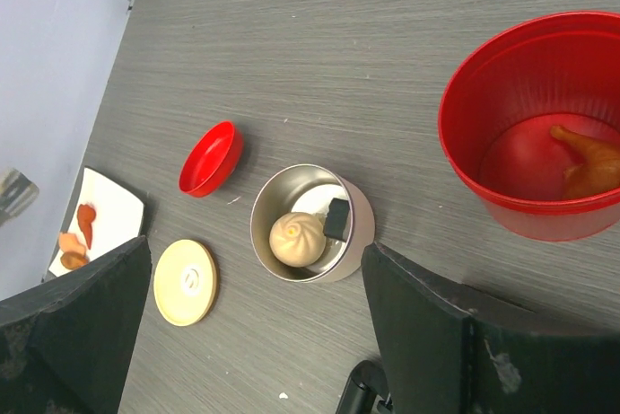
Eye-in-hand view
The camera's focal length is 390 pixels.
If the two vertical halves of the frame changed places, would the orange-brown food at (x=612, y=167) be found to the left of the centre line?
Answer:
Yes
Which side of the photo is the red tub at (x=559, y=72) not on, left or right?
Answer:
Left
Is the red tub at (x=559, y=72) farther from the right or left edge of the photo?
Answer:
Left
